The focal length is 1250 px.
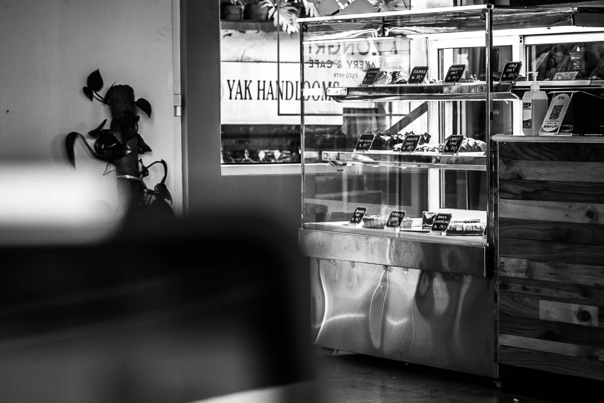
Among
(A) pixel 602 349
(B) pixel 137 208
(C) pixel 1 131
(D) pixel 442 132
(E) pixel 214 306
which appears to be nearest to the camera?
(E) pixel 214 306

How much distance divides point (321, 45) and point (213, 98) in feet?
4.20

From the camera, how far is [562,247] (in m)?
5.63

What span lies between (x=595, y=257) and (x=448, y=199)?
1638mm

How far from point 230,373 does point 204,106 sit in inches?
316

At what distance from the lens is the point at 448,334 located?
6.35 m

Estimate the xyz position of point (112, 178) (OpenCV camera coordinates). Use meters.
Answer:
(-0.98, -0.12, 6.66)

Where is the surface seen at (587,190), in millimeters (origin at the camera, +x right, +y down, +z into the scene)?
(1264, -52, 5497)

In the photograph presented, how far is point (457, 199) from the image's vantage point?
708 cm

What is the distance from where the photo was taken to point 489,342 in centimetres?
613

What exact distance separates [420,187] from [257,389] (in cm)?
642

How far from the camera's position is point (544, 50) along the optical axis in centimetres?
720

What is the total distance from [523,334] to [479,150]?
3.58 ft

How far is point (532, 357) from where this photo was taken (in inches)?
229

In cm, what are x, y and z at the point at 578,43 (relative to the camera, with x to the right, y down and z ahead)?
(157, -90, 708)

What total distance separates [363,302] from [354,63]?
146cm

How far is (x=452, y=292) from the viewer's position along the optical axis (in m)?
6.30

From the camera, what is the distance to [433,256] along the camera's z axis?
6.35m

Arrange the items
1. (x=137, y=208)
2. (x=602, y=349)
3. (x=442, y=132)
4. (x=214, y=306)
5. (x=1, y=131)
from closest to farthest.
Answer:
(x=214, y=306) < (x=137, y=208) < (x=602, y=349) < (x=1, y=131) < (x=442, y=132)

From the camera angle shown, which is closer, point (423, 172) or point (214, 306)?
point (214, 306)

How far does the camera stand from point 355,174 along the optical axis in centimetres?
717

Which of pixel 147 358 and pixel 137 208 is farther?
pixel 137 208
